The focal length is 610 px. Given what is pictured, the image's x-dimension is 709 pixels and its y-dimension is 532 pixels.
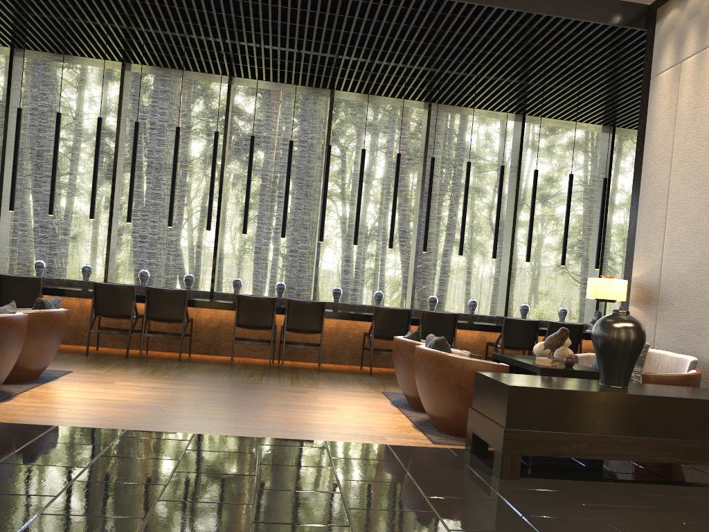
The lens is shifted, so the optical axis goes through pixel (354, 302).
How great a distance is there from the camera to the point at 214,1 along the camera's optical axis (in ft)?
21.8

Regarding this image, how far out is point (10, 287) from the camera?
676 centimetres

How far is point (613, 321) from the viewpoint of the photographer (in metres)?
3.69

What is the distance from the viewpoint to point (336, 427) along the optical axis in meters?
4.32

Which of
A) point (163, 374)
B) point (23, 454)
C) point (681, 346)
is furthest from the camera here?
point (163, 374)

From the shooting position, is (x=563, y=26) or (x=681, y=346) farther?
(x=563, y=26)

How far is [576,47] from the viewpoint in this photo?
7.03 meters

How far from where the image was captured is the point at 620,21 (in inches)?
247

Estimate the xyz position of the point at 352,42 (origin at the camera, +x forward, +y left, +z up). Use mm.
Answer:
(7582, 30, 3211)

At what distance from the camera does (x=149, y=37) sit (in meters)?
7.80

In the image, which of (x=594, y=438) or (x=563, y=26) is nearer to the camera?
(x=594, y=438)

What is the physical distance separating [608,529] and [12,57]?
30.8 feet

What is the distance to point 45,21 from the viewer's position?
7.57 meters

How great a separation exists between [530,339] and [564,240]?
5.60ft

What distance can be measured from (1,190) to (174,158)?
2816mm

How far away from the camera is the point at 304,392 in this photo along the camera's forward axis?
565 centimetres

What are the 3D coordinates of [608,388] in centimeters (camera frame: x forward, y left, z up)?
(361, -150, -51)

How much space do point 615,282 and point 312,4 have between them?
4496 mm

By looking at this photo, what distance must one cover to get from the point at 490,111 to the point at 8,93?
697 centimetres

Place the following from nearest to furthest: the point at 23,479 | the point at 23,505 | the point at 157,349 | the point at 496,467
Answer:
the point at 23,505 < the point at 23,479 < the point at 496,467 < the point at 157,349

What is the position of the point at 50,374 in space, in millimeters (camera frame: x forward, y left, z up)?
(5400, 2681, -635)

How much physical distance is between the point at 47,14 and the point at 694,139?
23.8 feet

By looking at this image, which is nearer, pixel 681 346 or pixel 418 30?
pixel 681 346
